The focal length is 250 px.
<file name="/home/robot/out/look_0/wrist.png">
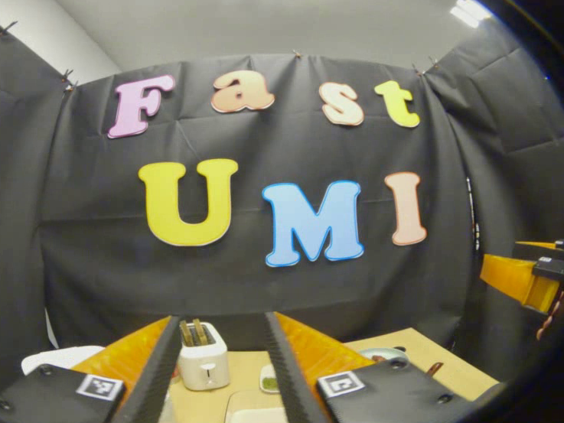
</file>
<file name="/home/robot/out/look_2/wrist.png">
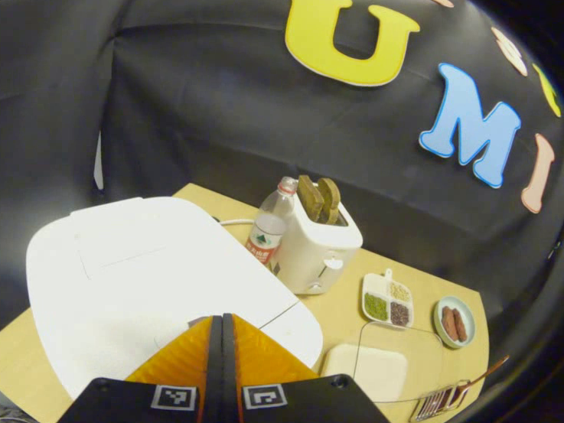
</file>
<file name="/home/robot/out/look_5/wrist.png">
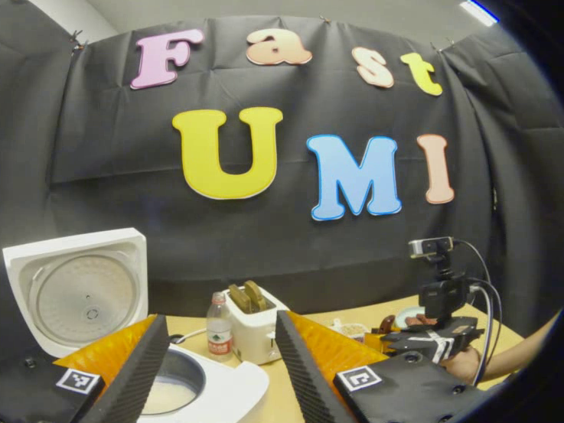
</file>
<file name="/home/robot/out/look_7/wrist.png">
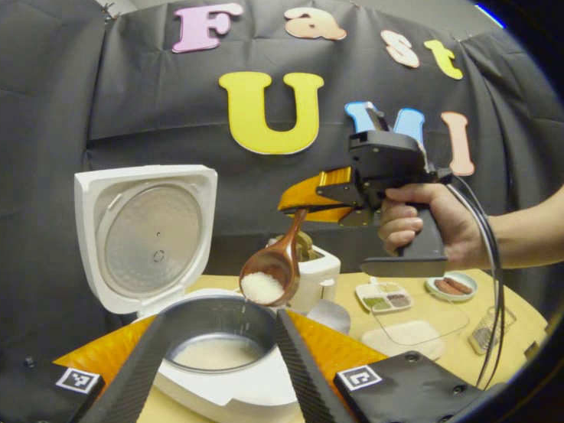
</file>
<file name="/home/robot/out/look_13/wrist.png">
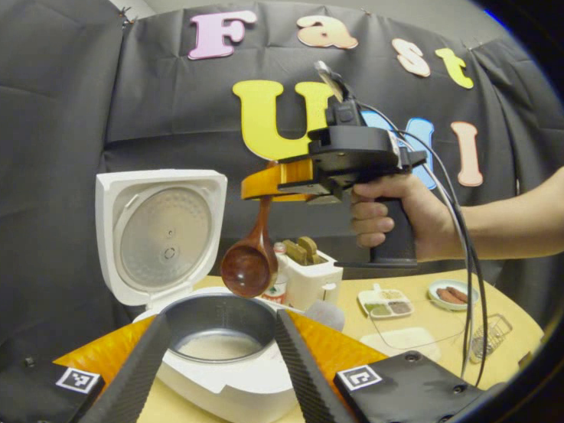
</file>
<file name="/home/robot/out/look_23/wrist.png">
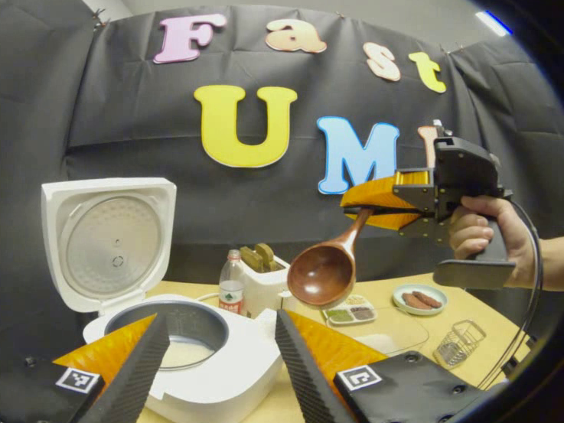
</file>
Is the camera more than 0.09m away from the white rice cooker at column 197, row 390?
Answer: Yes.
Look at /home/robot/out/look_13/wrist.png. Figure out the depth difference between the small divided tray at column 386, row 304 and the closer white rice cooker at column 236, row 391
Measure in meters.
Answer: Looks like 0.501m.
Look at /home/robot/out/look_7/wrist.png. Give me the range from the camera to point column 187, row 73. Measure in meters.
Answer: I'd say 0.699m.
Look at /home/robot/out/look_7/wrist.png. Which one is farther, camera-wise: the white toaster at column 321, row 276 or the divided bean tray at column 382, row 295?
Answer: I think the divided bean tray.
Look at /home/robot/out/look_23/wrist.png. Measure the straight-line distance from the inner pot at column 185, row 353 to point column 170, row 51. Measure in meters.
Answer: 1.145m or so.
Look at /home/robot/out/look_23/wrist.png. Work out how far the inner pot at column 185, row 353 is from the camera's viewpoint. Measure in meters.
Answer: Its depth is about 0.420m.
